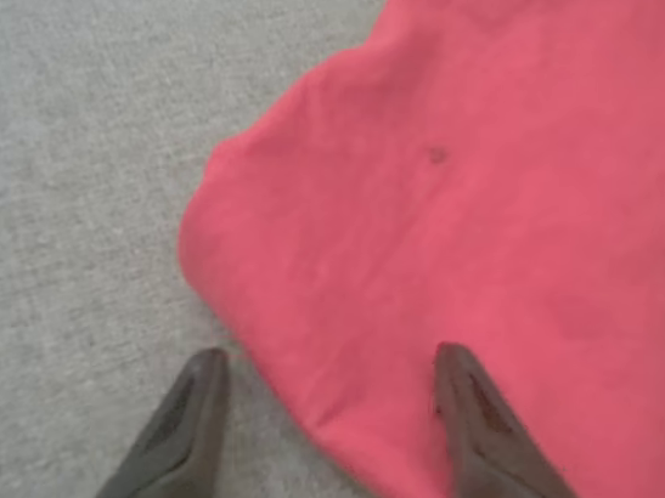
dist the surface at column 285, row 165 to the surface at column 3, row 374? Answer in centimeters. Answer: ~5.9cm
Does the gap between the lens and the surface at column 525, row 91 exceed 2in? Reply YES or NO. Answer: YES
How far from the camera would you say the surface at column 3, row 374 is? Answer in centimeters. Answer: ~9.7cm
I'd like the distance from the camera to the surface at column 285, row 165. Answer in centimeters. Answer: ~10.5cm
